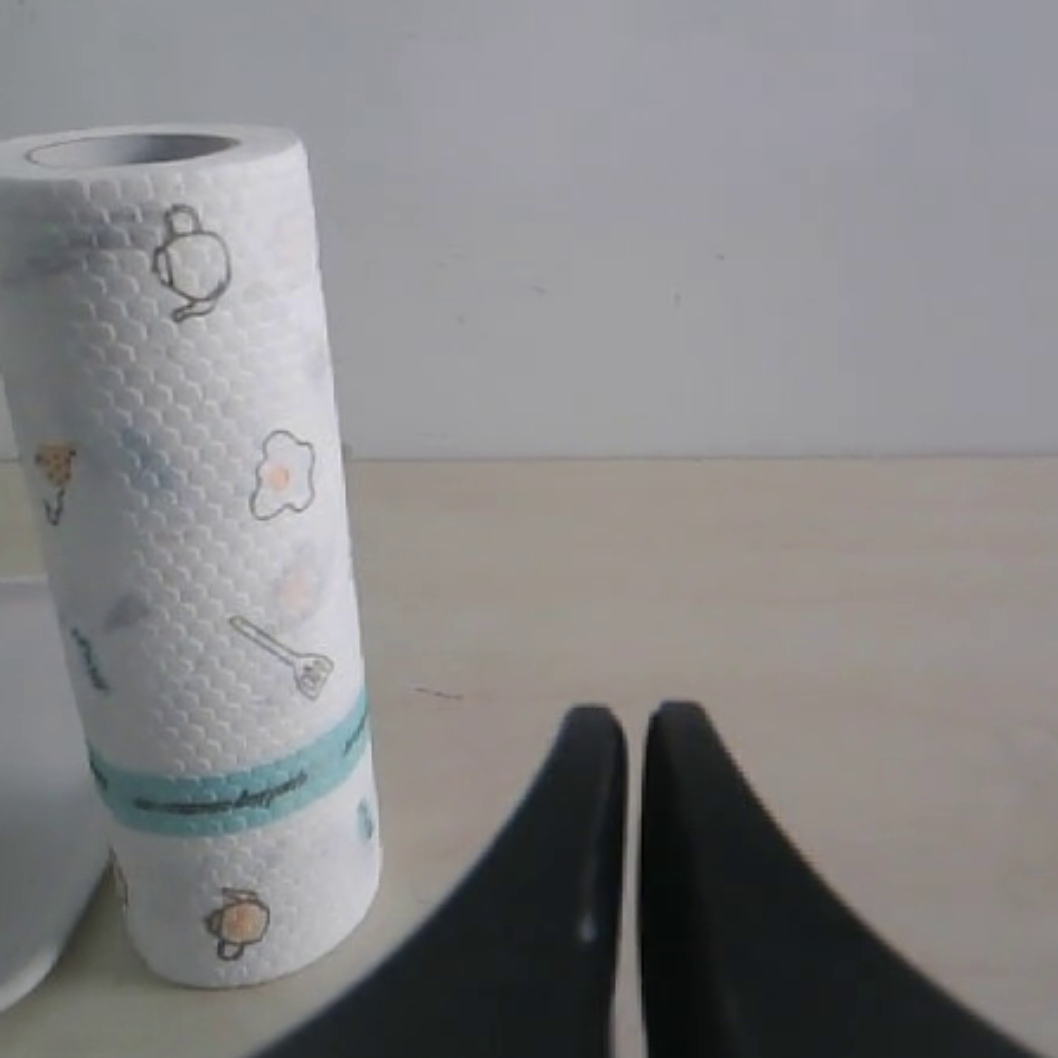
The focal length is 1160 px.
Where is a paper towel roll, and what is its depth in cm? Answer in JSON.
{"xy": [145, 254], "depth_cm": 27.3}
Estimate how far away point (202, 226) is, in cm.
27.7
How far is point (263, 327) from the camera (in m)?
0.30
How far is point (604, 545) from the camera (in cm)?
62.2
